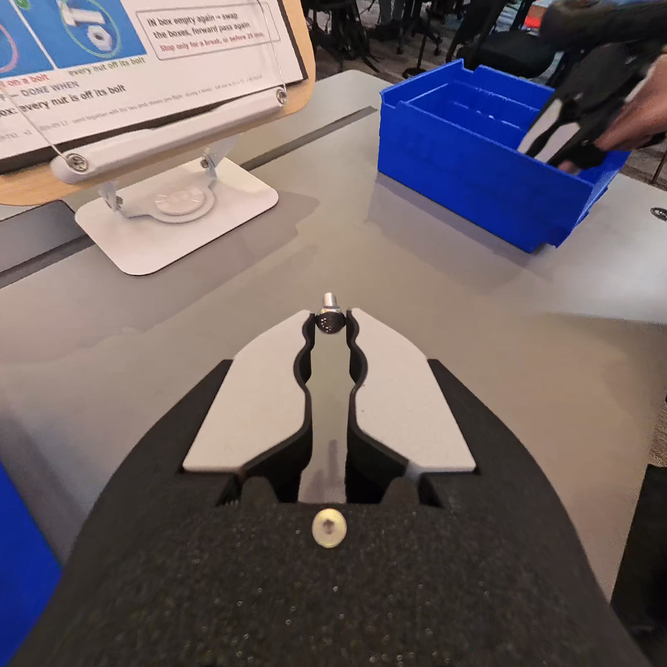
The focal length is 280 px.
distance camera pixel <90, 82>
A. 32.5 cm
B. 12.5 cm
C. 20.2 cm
C
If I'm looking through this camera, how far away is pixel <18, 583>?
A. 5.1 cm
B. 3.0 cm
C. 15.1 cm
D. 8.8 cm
C
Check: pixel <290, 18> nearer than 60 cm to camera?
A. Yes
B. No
A
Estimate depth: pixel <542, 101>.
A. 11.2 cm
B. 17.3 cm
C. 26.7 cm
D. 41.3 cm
D
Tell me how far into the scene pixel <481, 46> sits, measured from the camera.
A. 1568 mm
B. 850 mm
A
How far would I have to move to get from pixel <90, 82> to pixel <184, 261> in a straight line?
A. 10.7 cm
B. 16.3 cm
B
